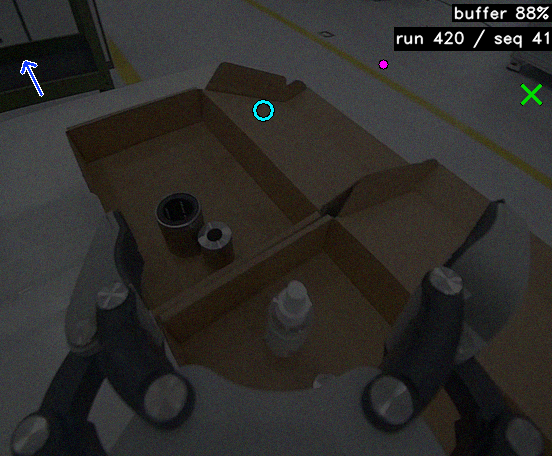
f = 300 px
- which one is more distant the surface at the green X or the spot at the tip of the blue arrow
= surface at the green X
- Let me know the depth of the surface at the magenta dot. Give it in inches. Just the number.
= 71.5
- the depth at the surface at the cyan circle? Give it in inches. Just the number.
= 20.5
